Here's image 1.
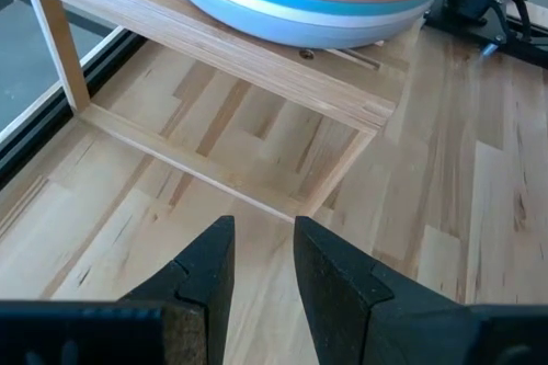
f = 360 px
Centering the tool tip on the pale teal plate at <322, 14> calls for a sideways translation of 0.031 metres right.
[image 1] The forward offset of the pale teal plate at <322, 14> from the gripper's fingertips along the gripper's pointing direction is 0.089 metres.
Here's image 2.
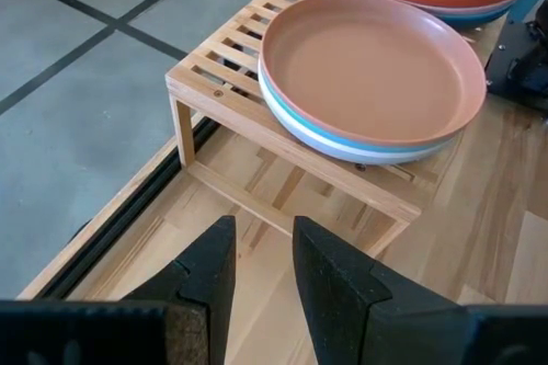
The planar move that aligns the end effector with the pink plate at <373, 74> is 0.111 metres right and 0.028 metres up.
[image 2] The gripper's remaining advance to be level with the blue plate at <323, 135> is 0.159 metres.
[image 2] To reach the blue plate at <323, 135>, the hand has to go right.
